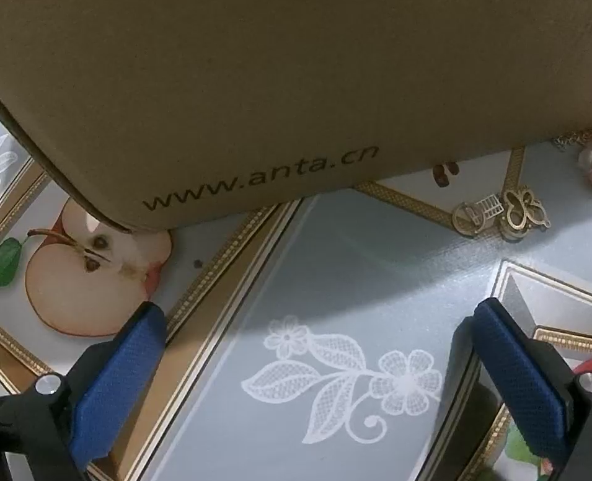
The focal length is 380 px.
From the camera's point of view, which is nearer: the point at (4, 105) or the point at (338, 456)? The point at (4, 105), by the look of it.
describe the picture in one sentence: A gripper with blue finger pads is over a table surface printed with fruit and flowers, with a brown cardboard box across the top of the view.
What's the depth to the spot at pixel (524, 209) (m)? I'd estimate 0.126 m.
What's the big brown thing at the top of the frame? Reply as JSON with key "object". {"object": "cardboard box"}
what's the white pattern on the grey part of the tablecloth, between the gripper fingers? lacy flowers and leaves
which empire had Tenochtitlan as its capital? the Aztec Empire
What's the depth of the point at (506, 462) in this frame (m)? Close to 0.094 m.
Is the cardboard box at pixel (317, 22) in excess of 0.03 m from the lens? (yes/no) Yes
